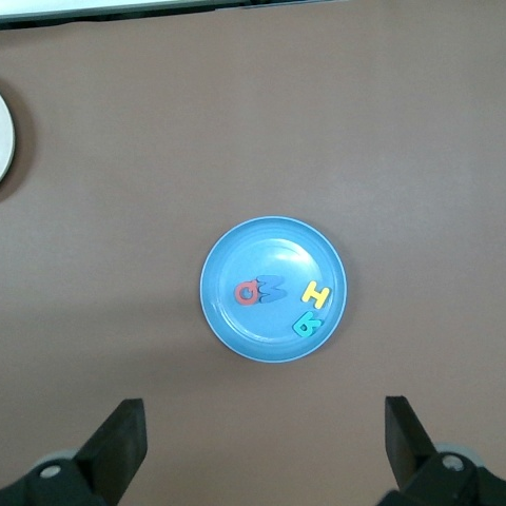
Q1. Determine whether the blue plate near x=273, y=284 is narrower than 390 mm.
(A) No (B) Yes
A1. B

Q2. Estimate the camera's range to the blue plate near x=273, y=284.
(A) 564 mm (B) 1081 mm (C) 295 mm
A2. A

